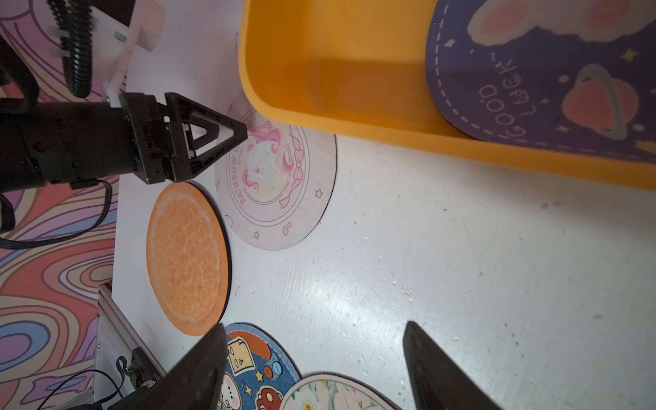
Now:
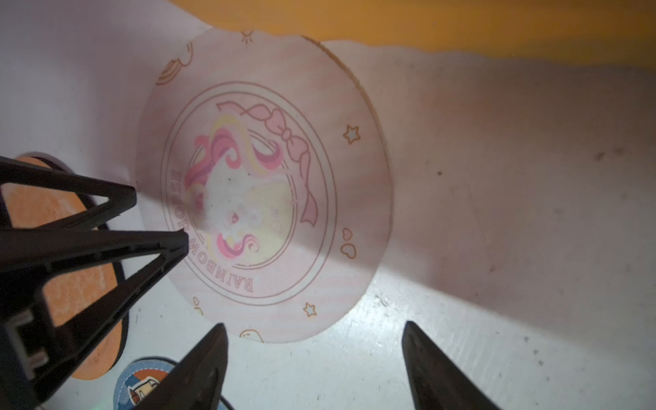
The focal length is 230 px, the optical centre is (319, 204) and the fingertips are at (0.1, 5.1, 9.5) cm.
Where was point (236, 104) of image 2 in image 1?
[290, 128]
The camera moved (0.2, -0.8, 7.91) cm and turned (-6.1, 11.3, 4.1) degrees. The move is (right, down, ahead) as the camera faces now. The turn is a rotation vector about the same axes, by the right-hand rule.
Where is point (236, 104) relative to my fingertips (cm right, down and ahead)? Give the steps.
Match in image 1: (290, 128)
Lens distortion: small
With the camera's turn undone = (290, 128) rotated by (6.1, -11.3, -4.1) degrees = (233, 99)
Parallax in y = 99 - 104 = -5 px, too small to triangulate
Estimated depth: about 13.8 cm
Right of the camera: about -4.9 cm
Down from the camera: about -5.6 cm
Offset = (right, down, depth) - fingertips = (-4.9, -5.6, 13.8) - (0.1, 5.1, 9.5) = (-5.0, -10.7, 4.3) cm
Would closing now pinch that exact spot? no
